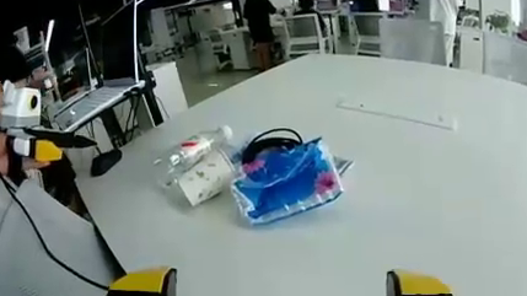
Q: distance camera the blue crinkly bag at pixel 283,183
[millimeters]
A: 340
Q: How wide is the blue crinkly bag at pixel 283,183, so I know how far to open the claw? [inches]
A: 6
